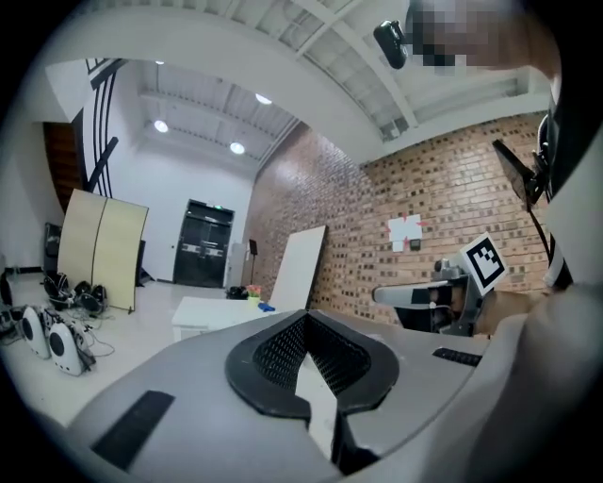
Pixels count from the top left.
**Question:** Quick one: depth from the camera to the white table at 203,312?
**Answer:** about 85.2 centimetres

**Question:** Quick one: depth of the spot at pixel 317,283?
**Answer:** about 189.2 centimetres

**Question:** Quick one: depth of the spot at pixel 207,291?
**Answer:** about 423.1 centimetres

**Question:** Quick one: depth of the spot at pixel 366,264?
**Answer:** about 140.5 centimetres

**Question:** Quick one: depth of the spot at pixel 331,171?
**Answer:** about 211.4 centimetres

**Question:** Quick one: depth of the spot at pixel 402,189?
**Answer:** about 120.7 centimetres

